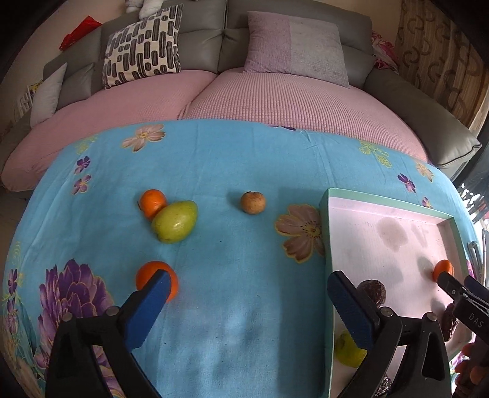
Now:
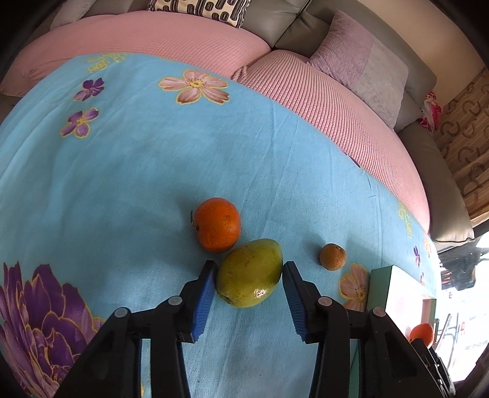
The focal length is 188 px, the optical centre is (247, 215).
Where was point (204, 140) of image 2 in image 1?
[150, 166]
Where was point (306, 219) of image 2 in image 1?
[227, 185]
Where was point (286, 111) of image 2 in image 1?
[211, 121]
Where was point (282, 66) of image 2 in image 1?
[216, 87]
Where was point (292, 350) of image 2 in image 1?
[227, 285]
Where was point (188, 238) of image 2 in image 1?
[143, 220]
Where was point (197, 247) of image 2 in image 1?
[148, 223]
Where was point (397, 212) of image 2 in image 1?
[357, 150]
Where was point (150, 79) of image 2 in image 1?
[116, 144]
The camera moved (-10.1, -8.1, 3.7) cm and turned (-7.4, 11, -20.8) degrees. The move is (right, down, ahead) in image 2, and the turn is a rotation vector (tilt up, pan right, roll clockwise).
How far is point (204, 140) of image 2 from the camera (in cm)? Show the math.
In image 1: (150, 166)
Lens distortion: too large to triangulate
Estimated depth: about 15.6 cm
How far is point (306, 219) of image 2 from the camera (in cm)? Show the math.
In image 1: (227, 185)
Lens distortion: small
Without the rotation = (227, 185) rotated by (7.4, -11, 20.8) degrees = (206, 146)
Parallax in x = 206 - 306 = -100 px
Pixels from centre = 206 - 247 = -41 px
Depth = (focal length * move right - pixels from centre * move ahead) / parallax = (188 * (-10.1) - (-41) * 3.7) / (-100) = (-1898.8 - (-151.7)) / (-100) = -1747.1 / (-100) = 17.5 cm
